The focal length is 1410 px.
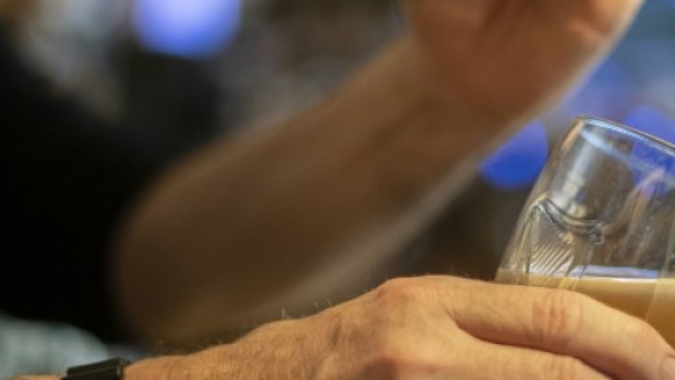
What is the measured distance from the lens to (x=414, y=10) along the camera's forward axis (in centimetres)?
105

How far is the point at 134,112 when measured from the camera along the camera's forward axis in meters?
3.79

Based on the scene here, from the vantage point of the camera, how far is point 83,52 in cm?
360

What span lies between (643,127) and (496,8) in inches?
123

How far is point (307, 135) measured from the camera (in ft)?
4.40

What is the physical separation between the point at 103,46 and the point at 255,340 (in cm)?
323

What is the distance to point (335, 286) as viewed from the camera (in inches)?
61.6

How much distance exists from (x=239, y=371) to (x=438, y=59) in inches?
20.5

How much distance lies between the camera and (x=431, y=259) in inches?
154

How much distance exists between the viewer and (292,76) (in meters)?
3.79

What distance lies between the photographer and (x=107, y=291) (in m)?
1.49

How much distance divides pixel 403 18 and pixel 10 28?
46.4 inches

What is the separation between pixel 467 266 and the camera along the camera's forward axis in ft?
12.2

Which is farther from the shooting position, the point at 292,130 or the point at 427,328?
the point at 292,130

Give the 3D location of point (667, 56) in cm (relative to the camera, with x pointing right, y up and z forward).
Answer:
(99, 40, 421)

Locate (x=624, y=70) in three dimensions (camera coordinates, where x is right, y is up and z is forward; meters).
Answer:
(0.86, 0.36, 4.19)

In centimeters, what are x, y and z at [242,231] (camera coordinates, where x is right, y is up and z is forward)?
(-9, -4, 140)

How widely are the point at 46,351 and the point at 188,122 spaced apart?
170 cm

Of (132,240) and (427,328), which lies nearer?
(427,328)

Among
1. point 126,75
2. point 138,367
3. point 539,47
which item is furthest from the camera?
point 126,75

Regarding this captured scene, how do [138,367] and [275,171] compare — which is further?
[275,171]

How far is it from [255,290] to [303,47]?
242cm

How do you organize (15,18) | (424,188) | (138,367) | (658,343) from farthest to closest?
1. (15,18)
2. (424,188)
3. (138,367)
4. (658,343)
